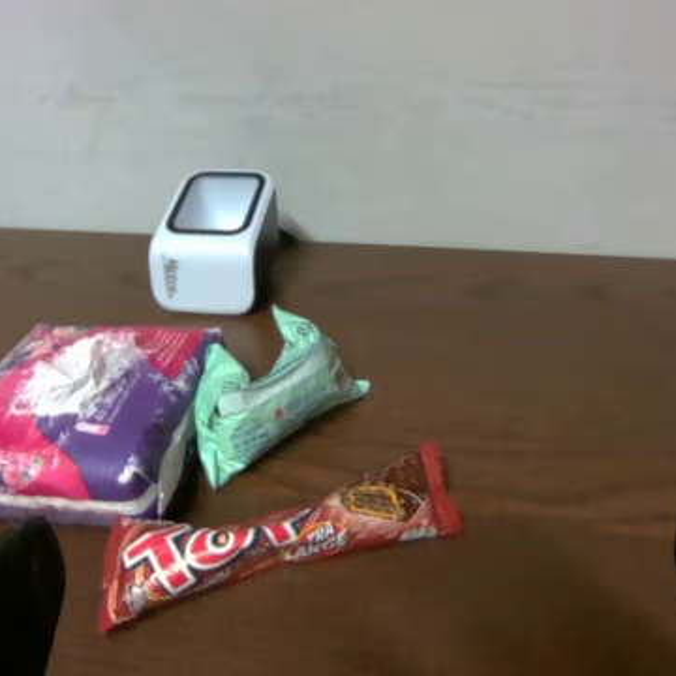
Would a small leftward step of the gripper, as seen by the wrist camera, shrink its side-to-side gap to the purple pack @ (61, 440)?
yes
Tracing a straight line with your finger from the purple pack @ (61, 440) toward the green pack @ (248, 412), do you move right or left?
right
With the camera's leftward direction counted as positive, is the sideways correction the gripper needs to line up with the green pack @ (248, 412) positive or negative?
positive
